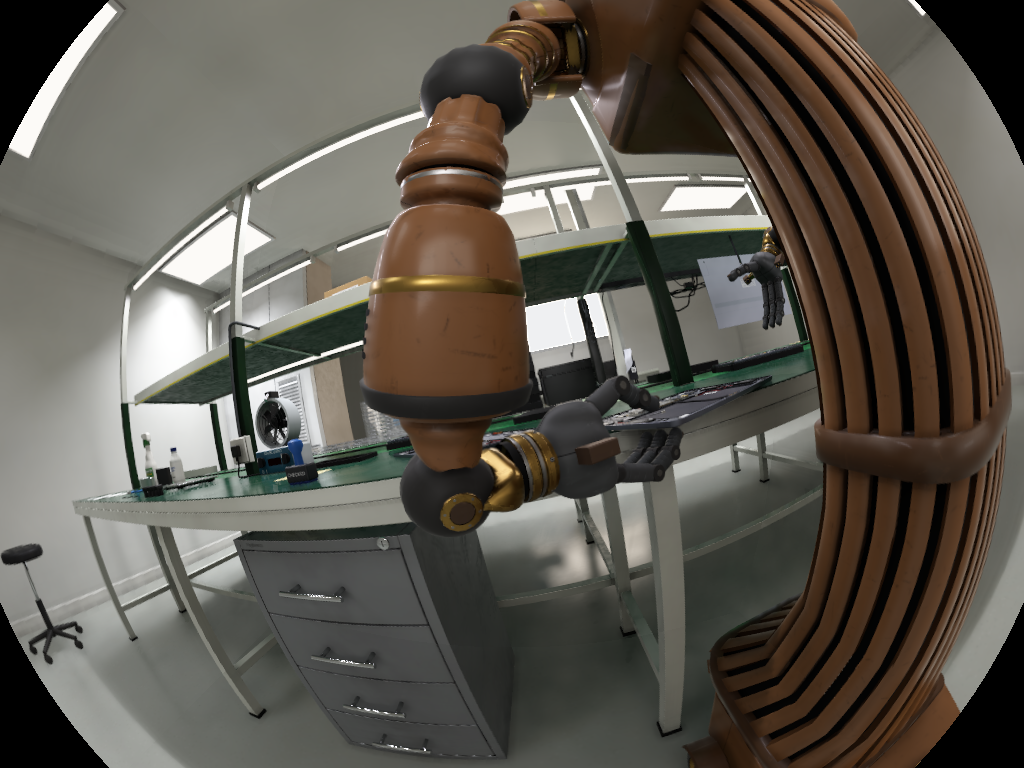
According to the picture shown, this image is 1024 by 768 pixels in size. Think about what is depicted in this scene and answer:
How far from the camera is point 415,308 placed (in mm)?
173

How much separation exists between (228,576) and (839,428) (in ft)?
9.830

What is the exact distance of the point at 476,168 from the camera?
0.602ft

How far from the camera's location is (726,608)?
76.0cm

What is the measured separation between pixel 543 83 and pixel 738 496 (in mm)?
2027

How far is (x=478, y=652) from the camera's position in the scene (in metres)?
0.557

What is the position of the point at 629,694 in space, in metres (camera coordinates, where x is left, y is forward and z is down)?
(-0.306, 0.567, 0.808)

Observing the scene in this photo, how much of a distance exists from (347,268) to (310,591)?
3685 millimetres

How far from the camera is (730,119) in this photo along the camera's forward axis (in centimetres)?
20.4

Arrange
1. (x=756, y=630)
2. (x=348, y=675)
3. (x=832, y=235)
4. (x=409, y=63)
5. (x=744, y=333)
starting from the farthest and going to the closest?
(x=744, y=333) > (x=409, y=63) > (x=348, y=675) > (x=756, y=630) > (x=832, y=235)

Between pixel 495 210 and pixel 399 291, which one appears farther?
pixel 495 210

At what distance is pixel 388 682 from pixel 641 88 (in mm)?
1053

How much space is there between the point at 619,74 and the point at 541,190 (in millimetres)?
1599

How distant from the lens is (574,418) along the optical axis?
28.5cm

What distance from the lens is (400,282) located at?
0.172 m

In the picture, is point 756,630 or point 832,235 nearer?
point 832,235

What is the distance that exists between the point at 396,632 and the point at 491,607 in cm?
39.6

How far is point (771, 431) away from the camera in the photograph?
2436mm

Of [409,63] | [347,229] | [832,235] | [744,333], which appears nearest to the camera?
[832,235]

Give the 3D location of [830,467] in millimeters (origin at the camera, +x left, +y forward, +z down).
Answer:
(-292, 201, 76)

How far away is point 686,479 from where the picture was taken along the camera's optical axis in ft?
6.909

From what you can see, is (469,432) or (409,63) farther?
(409,63)

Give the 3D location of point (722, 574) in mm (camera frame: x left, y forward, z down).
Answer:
(-794, 948, 719)
